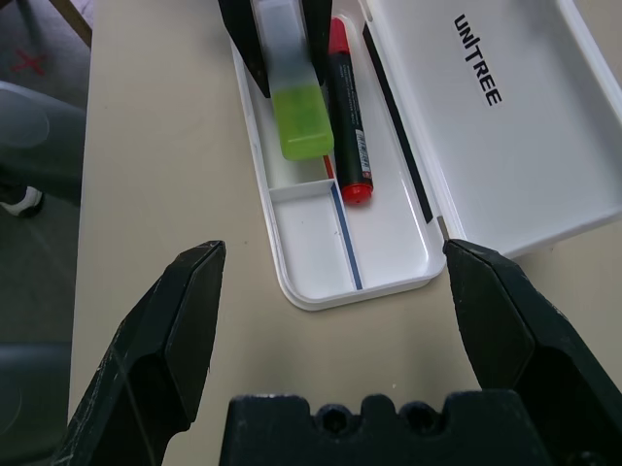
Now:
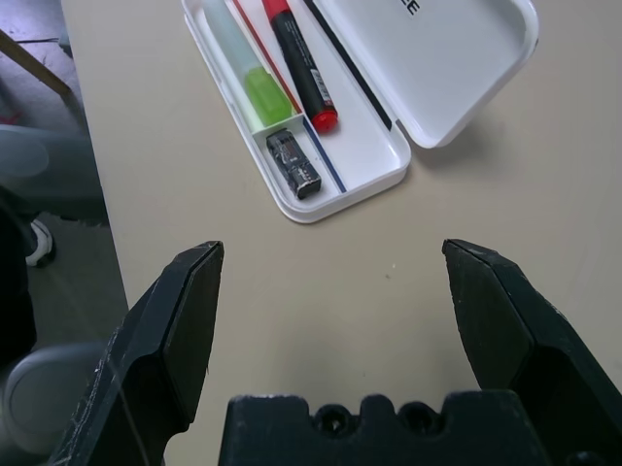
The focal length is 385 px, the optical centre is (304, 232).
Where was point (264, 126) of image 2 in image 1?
[287, 184]
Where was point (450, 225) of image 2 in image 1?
hidden
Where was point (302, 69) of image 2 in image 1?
[347, 126]
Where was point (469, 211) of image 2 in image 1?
hidden
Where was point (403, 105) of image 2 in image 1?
[451, 201]
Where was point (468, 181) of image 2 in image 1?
hidden
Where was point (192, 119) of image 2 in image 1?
[207, 150]
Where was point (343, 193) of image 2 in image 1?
[357, 287]
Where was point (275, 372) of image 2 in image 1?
out of view
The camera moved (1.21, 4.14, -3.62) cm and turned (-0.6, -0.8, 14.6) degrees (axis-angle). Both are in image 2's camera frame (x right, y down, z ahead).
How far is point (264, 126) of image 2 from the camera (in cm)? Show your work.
In image 1: (287, 184)
Lens distortion: small
With the camera's turn undone = (287, 184) rotated by (0.6, 0.8, -14.6) degrees = (280, 185)
Parallax in y = 185 − 126 = 59 px
Pixels from centre = 185 − 232 = -47 px
Depth = (focal length × move down − pixels from centre × move ahead) ÷ parallax = (385 × 4.14 − (-47) × (-3.62)) ÷ 59 = (1593.9 − 170.14) ÷ 59 = 1423.76 ÷ 59 = 24.1 cm
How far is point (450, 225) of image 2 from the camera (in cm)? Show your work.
In image 1: hidden, so can't triangulate
Depth ≈ 23.1 cm
